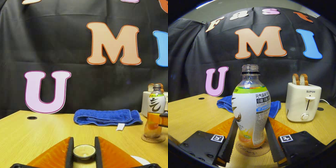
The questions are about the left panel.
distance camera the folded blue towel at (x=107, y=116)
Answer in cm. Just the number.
57.6
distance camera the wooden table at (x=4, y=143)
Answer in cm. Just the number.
26.9
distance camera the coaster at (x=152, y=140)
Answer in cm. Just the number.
31.5
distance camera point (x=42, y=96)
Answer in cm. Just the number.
74.1
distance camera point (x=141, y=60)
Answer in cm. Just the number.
75.2
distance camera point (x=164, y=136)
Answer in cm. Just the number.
33.1
